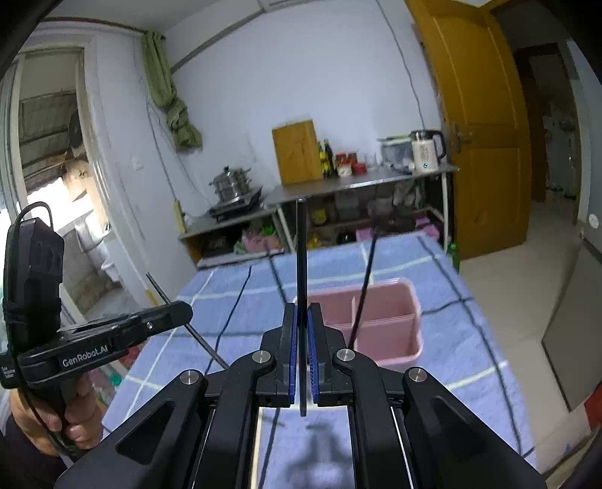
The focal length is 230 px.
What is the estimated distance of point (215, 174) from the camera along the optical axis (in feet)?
5.630

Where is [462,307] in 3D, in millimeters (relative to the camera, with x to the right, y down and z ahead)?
(292, 97, 330)

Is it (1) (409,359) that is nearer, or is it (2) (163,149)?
(1) (409,359)

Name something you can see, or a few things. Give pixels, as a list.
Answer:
- black chopstick (301, 255)
- pink divided utensil holder (380, 319)

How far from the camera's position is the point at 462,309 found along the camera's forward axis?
12.95 inches

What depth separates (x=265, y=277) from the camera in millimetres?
631

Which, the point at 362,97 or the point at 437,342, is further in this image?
the point at 362,97

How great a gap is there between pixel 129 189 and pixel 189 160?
2.271 ft

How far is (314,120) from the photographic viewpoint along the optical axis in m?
1.447

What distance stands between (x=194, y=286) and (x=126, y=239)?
2.912 ft

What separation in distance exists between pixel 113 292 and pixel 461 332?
3.878m

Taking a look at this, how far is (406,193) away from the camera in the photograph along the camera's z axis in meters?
1.461

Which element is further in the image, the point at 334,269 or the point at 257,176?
the point at 257,176

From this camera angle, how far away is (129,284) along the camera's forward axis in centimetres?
170.7

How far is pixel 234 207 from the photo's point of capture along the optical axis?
136.0 cm

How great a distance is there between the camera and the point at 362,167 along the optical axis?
1.441 meters

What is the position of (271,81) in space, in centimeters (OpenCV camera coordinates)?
(-19.8, -123.9, 133.2)

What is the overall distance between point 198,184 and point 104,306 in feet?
7.745
